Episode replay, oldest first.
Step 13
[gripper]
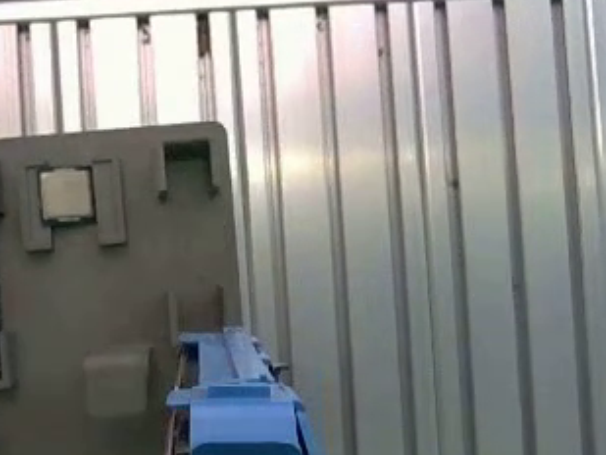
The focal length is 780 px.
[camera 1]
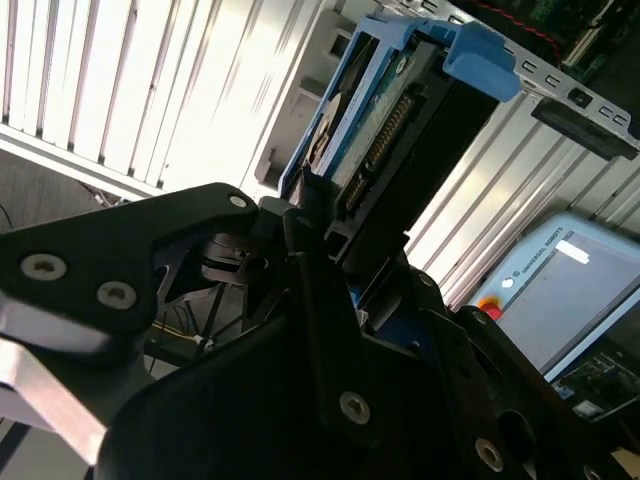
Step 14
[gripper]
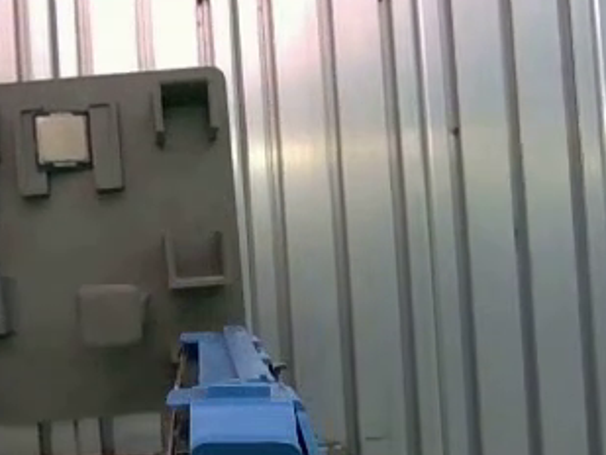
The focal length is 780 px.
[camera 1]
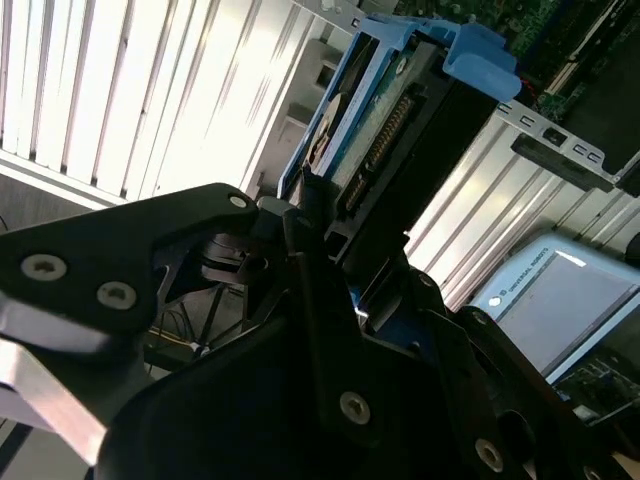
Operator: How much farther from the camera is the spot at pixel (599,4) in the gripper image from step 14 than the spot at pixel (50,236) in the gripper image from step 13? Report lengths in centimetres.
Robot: 8
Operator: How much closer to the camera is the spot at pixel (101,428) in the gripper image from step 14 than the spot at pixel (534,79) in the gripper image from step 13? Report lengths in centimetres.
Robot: 7
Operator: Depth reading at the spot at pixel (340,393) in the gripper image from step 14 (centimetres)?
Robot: 51
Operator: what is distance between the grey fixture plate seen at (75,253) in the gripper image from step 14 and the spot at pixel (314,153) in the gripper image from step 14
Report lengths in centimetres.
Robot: 17
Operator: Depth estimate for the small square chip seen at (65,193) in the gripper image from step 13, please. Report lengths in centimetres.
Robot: 48
